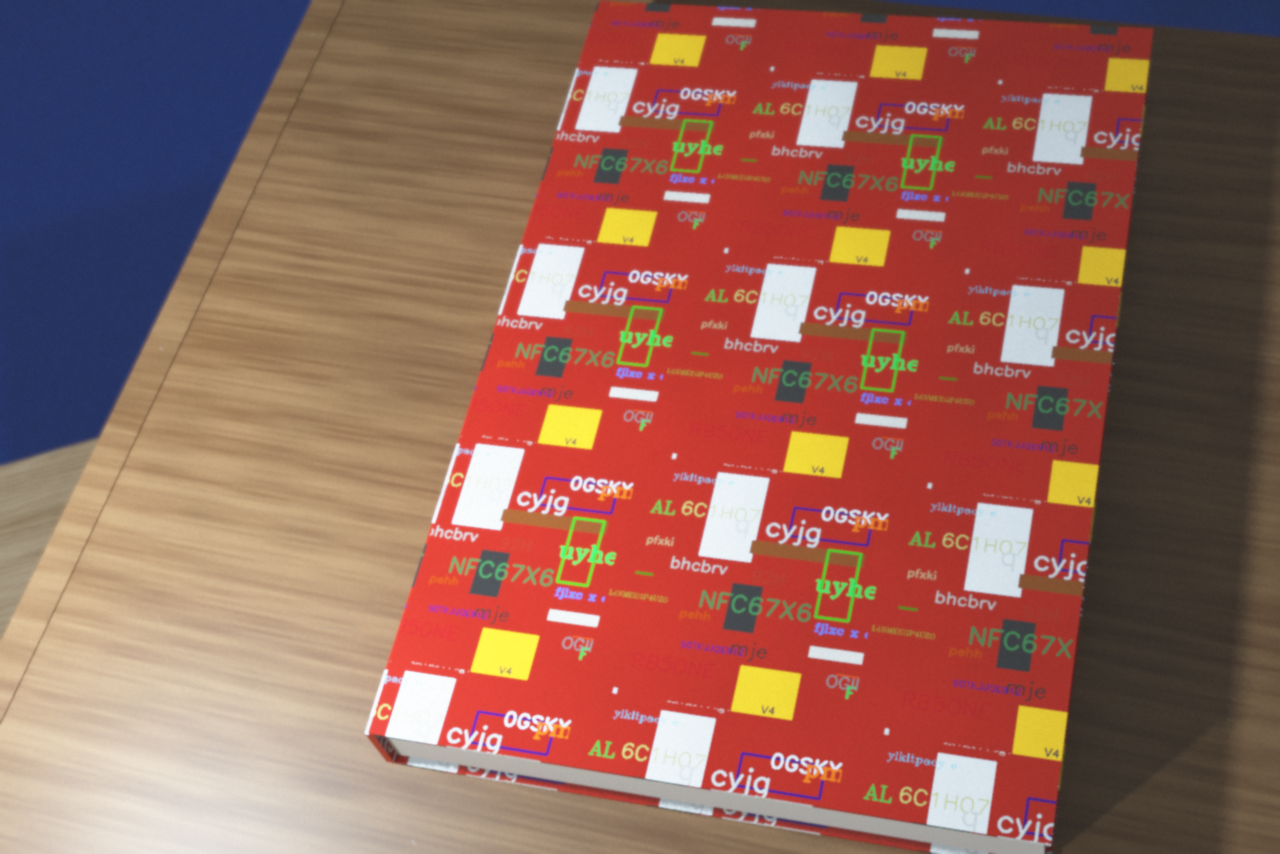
**How far off is the book near 790,430 from whoever took this picture?**
around 43.7 cm

**Out of the point at 1242,771 and the point at 19,522, which one is the farther away?**
the point at 19,522

**What depth does the camera see the point at 1256,611 at?**
around 41.4 cm

**Measure how far the book near 790,430 and the point at 1239,618 are from each other.**
around 10.9 cm

**Give me the depth of the point at 1239,618.**
around 41.4 cm

